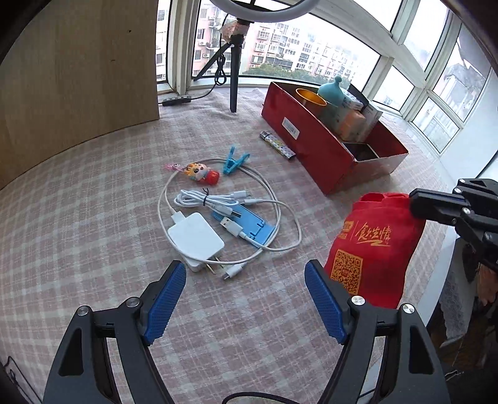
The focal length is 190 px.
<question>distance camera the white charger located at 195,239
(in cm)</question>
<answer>20.1</answer>
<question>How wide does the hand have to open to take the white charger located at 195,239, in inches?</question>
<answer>1.8</answer>
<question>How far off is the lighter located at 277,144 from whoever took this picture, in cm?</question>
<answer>33.8</answer>
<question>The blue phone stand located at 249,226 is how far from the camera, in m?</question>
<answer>0.243</answer>
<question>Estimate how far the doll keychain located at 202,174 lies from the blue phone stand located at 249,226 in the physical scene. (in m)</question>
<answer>0.098</answer>
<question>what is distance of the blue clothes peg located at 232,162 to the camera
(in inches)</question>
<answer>11.3</answer>
